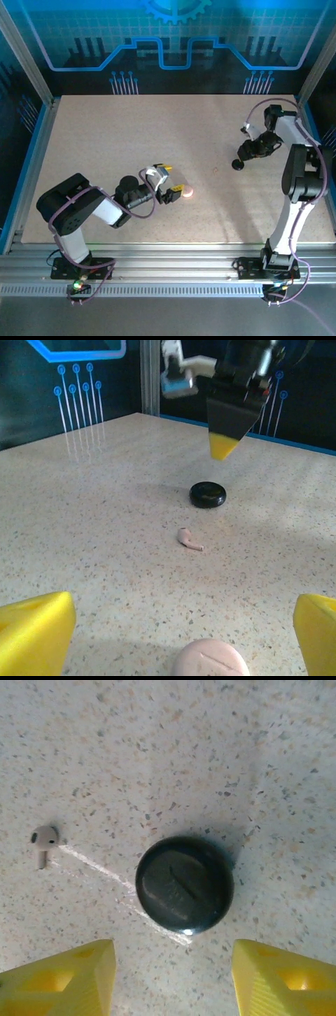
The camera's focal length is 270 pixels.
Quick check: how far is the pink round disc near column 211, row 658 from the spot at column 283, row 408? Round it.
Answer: 59 cm.
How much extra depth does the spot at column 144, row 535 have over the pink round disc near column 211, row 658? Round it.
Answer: 14 cm.
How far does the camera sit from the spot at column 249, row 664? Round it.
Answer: 19 cm.
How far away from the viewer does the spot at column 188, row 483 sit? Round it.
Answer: 41 cm.
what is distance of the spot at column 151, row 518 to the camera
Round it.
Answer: 34 cm.
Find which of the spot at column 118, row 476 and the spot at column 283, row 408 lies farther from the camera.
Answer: The spot at column 283, row 408.
